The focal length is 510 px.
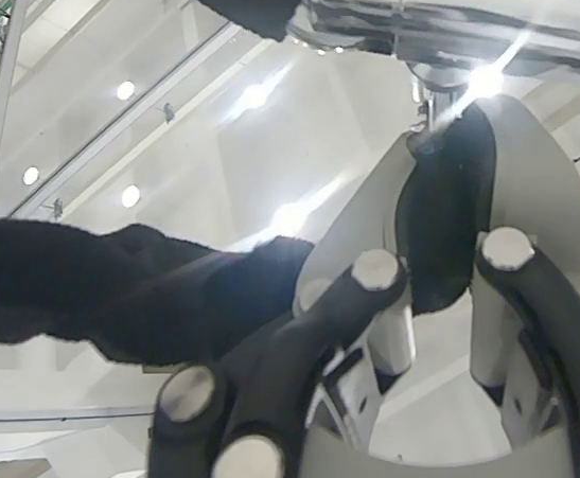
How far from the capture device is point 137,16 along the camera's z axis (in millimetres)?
5606

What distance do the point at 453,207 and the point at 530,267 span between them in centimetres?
3.6

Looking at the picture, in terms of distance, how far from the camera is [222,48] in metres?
4.884

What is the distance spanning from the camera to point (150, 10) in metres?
5.523

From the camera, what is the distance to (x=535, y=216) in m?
0.090

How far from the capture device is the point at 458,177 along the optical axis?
0.111 metres

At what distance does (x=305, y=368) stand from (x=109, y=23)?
6496 mm

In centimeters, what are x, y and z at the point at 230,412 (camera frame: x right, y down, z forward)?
(-0.7, 2.4, 8.2)

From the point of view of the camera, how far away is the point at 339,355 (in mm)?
81

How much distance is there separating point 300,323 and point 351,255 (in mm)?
21

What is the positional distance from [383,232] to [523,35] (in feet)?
0.159

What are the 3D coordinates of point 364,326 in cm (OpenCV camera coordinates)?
(1.3, 1.3, 8.3)

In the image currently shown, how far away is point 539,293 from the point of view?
0.075 meters

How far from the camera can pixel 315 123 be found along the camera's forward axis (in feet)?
14.723

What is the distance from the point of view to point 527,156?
0.094 meters

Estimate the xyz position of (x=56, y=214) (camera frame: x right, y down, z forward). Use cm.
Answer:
(-235.2, -30.0, 612.7)
